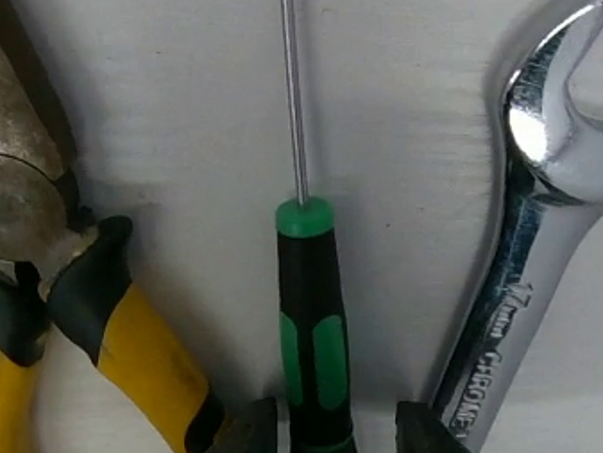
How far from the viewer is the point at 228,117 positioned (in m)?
0.117

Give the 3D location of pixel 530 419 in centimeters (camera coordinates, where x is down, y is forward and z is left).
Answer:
(4.3, 15.0, -5.1)

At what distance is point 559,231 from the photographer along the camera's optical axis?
125mm

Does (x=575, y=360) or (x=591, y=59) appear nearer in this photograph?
(x=591, y=59)

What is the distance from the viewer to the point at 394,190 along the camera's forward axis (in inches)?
4.85

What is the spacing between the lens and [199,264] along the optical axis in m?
0.130

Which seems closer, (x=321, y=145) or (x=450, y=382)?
(x=321, y=145)

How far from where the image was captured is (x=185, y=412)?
132 millimetres

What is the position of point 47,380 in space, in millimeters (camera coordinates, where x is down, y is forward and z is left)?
(31, 142, 51)

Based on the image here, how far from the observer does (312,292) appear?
0.122 m

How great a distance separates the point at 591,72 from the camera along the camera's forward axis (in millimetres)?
113

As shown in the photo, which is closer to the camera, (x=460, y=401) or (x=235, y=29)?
(x=235, y=29)

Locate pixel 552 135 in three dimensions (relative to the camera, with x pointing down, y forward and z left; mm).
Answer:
(-15, 116, -41)

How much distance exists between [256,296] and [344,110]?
39 mm

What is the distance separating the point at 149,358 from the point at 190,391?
0.036 ft

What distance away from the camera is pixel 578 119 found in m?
0.115

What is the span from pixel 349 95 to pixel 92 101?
4.1 cm

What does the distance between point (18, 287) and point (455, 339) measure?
0.081 m

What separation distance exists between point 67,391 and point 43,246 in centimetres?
4.2

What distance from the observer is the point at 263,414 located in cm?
13.1

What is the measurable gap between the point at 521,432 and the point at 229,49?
4.04 inches
